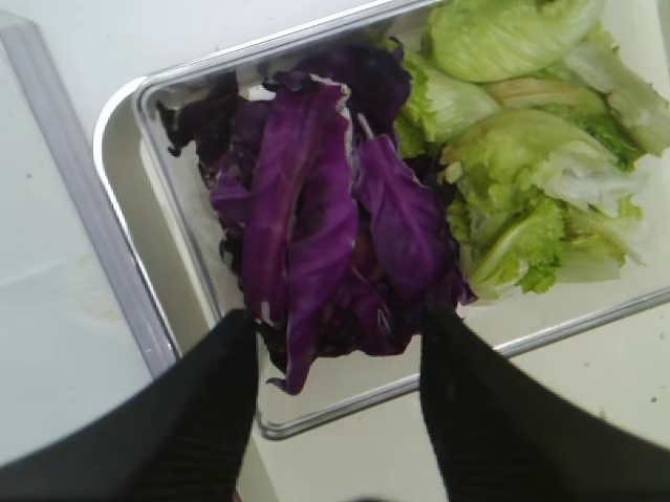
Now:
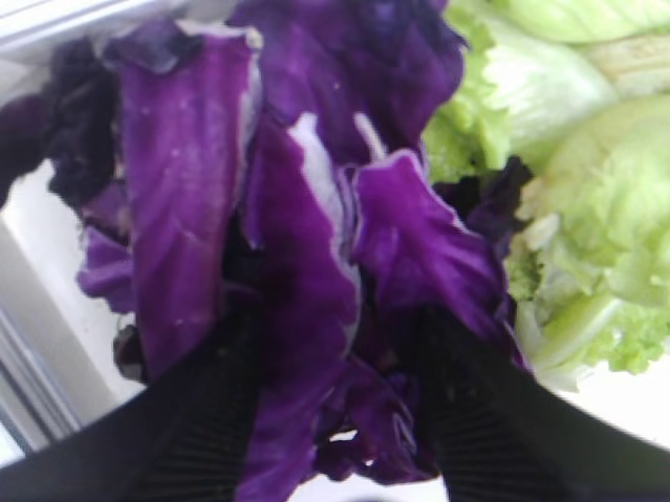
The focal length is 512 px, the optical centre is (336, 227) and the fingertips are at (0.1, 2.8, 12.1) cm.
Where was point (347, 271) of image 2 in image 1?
[353, 203]
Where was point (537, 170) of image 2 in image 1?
[450, 141]
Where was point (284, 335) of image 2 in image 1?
[316, 243]
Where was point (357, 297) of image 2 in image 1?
[356, 220]
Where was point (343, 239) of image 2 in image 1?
[352, 183]
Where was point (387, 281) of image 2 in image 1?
[377, 218]
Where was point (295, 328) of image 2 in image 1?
[322, 239]
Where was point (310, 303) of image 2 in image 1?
[332, 223]
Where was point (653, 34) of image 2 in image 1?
[523, 77]
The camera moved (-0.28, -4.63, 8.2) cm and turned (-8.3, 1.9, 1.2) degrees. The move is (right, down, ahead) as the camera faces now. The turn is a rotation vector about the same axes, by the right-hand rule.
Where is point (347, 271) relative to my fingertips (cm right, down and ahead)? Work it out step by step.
Same point in image 1: (353, 203)
Lens distortion: small
With the camera's turn undone = (353, 203) rotated by (8.3, -1.9, -1.2) degrees = (335, 127)
Parallax in y = 127 - 271 = -144 px
Pixels from centre = 127 - 227 = -100 px
Depth = (focal length · move down - pixels from centre · move ahead) / parallax = (512 · (-4.63) - (-100) · 8.2) / (-144) = (-2370.56 - (-820)) / (-144) = -1550.56 / (-144) = 10.8 cm
Right of the camera = (x - centre x) · depth / focal length = (347 - 336) · 10.8 / 512 = 0.2 cm
Down from the camera = (y - centre y) · depth / focal length = (271 - 227) · 10.8 / 512 = 0.9 cm
From the fingertips = (right, down, depth) - fingertips = (0.2, 0.9, 10.8) - (0.1, 2.8, 12.1) = (0.1, -1.9, -1.3) cm
Would closing now pinch that exact spot? no
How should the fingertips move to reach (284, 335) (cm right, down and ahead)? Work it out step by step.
Same point in image 1: (316, 243)
Lens distortion: small
With the camera's turn undone = (316, 243) rotated by (8.3, -1.9, -1.2) degrees = (298, 169)
Parallax in y = 169 - 335 = -166 px
Pixels from centre = 169 - 227 = -58 px
Depth = (focal length · move down - pixels from centre · move ahead) / parallax = (512 · (-4.63) - (-58) · 8.2) / (-166) = (-2370.56 - (-475.6)) / (-166) = -1894.96 / (-166) = 11.4 cm
Right of the camera = (x - centre x) · depth / focal length = (284 - 336) · 11.4 / 512 = -1.2 cm
Down from the camera = (y - centre y) · depth / focal length = (335 - 227) · 11.4 / 512 = 2.4 cm
From the fingertips = (right, down, depth) - fingertips = (-1.2, 2.4, 11.4) - (0.1, 2.8, 12.1) = (-1.3, -0.4, -0.7) cm
Would closing now pinch that exact spot? yes
